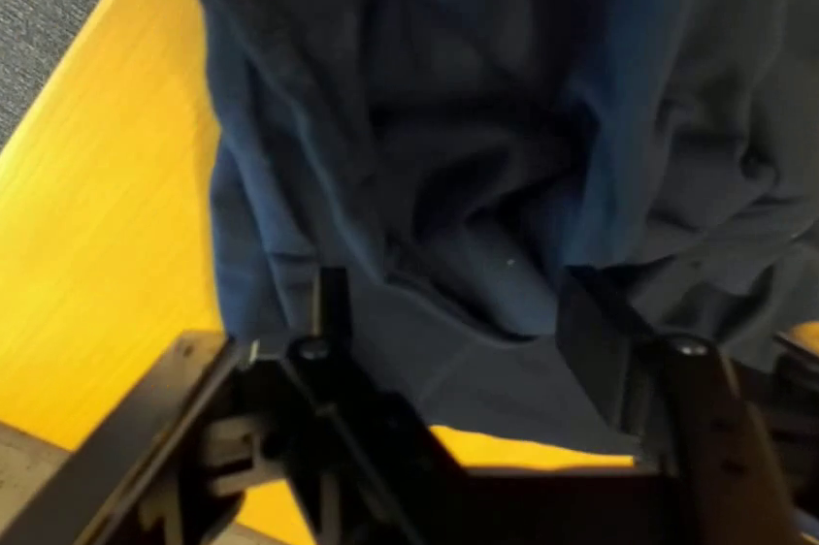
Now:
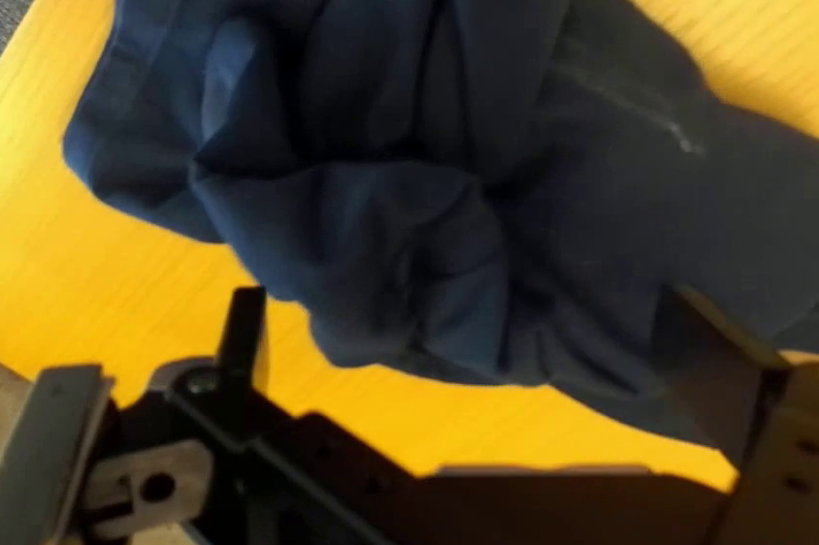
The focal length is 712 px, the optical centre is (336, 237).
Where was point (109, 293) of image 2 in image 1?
[114, 359]
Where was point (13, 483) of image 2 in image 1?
on the gripper
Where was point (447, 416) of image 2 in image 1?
hidden
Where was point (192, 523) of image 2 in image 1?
on the gripper
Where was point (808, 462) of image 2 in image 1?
on the gripper
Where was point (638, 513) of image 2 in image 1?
on the gripper
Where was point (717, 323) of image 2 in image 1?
on the gripper
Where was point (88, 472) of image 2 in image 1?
on the gripper
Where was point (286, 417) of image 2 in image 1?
on the gripper
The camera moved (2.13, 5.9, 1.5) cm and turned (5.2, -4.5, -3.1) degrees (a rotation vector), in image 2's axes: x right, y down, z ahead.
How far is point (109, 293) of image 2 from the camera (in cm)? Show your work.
Match in image 1: (114, 359)
Lens distortion: small
Corrected for the turn = (114, 359) rotated by (-5.2, 4.5, 3.1) degrees = (162, 413)
Disparity in y = 413 - 293 = 120 px
Pixels from centre = 413 - 237 = 176 px
Depth = (focal length * move down - pixels from centre * move ahead) / disparity = (712 * 5.9 - 176 * 1.5) / 120 = (4200.8 - 264) / 120 = 3936.8 / 120 = 32.8 cm
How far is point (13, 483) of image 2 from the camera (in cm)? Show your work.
Match in image 1: it moves with the camera, so can't triangulate
Estimated depth ≈ 9.1 cm
